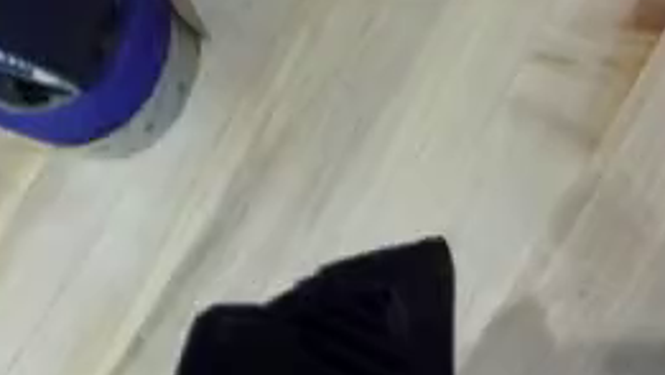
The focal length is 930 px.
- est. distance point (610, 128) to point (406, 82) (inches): 3.7
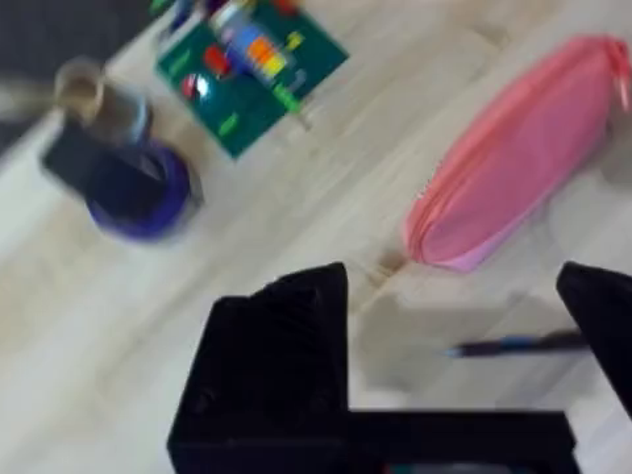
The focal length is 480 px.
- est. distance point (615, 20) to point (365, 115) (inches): 10.0
